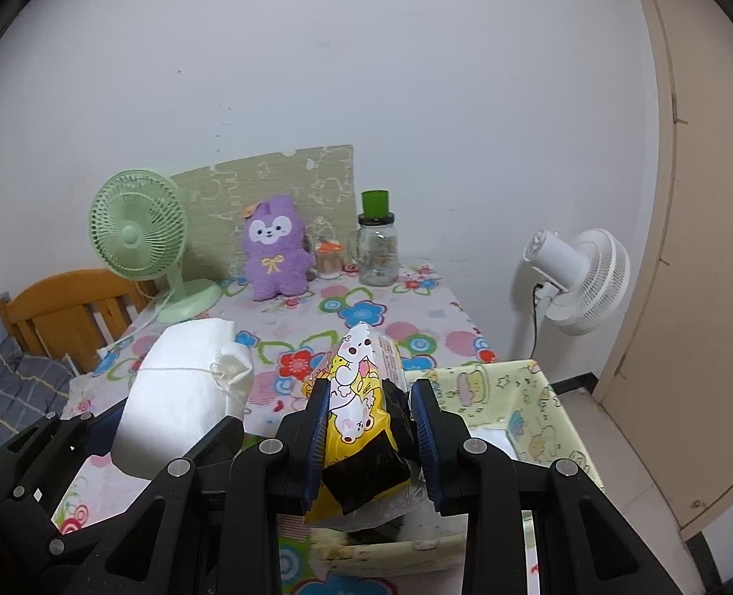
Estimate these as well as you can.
The white floor fan seen at (579, 273) and the spot at (411, 405): which is further from the camera?
A. the spot at (411, 405)
B. the white floor fan seen at (579, 273)
B
Can you tell how far the spot at (174, 430) is from the camera?
A. 13.7 inches
B. 4.3 inches
C. 24.6 inches
D. 7.7 inches
B
Can you tell how far the spot at (488, 260) is from the camera?
A. 30.8 inches
B. 56.0 inches
C. 16.9 inches
A
what is distance of the spot at (623, 313) to the camera
A. 36.0 inches
B. 24.7 inches
A
At what distance from the camera does the yellow cartoon-print packet seen at (360, 418) appear?
A. 3.7 inches
B. 7.3 inches
C. 14.2 inches
A
Work out how far the pale yellow fabric bin seen at (539, 408) is from the white floor fan seen at (579, 273).
A. 21.1 inches
B. 38.6 inches
A
From this vantage point, how far off is the pale yellow fabric bin seen at (539, 408)?
A. 17.0 inches
B. 8.9 inches
C. 4.7 inches
B
Give me the depth of the spot at (631, 385).
A. 21.9 inches
B. 34.0 inches
B
